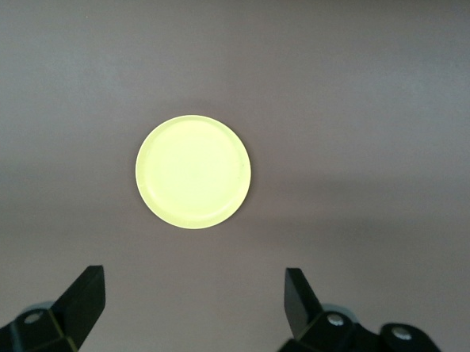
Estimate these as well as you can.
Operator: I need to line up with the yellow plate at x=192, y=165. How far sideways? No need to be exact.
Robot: Compared with the fingertips, the yellow plate at x=192, y=165 sits off to the side by 3 centimeters to the left.
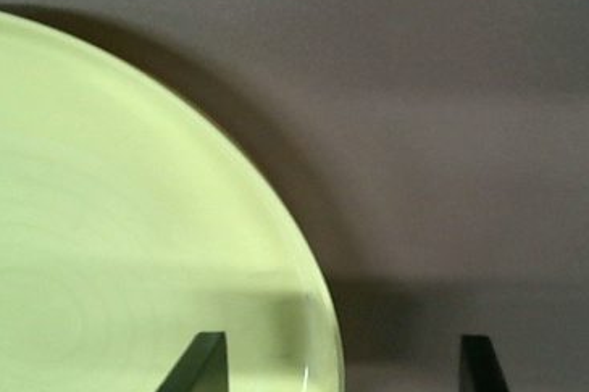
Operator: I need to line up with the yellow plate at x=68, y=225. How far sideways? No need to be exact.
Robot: Compared with the fingertips, the yellow plate at x=68, y=225 sits off to the side by 7 centimeters to the left.
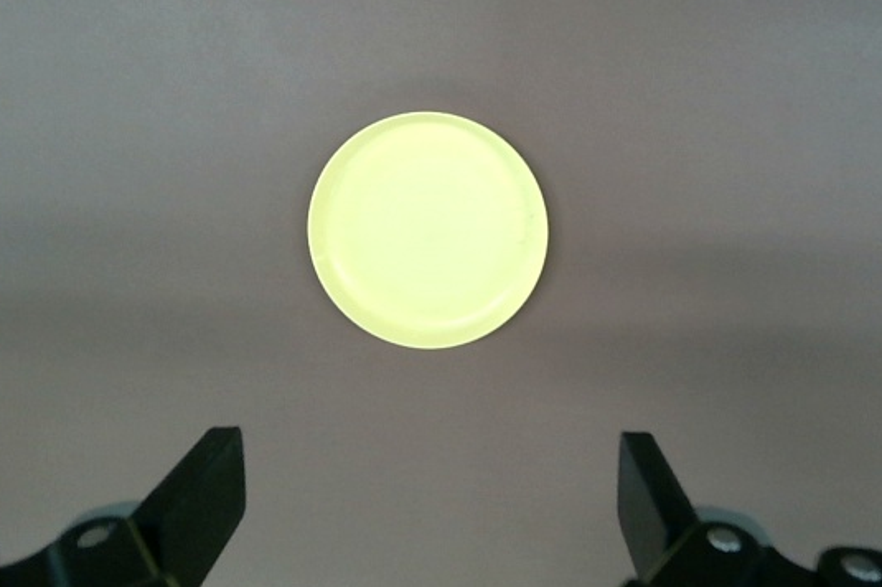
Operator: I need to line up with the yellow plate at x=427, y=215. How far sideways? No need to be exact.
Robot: Compared with the fingertips, the yellow plate at x=427, y=215 sits off to the side by 3 centimeters to the left.
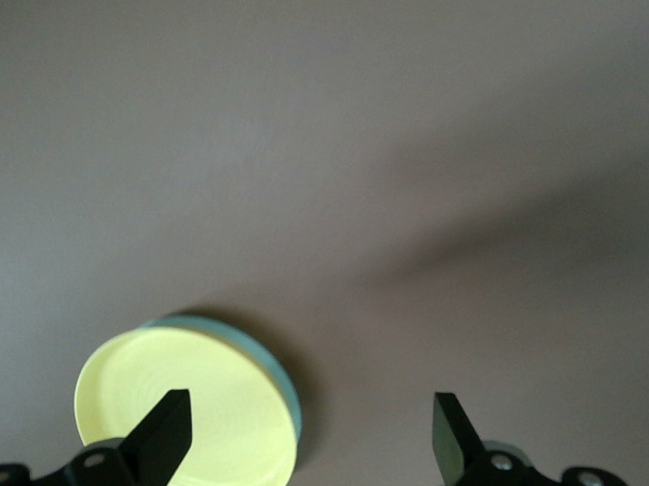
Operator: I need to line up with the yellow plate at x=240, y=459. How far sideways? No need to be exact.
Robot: Compared with the fingertips, the yellow plate at x=240, y=459 sits off to the side by 8 centimeters to the left.
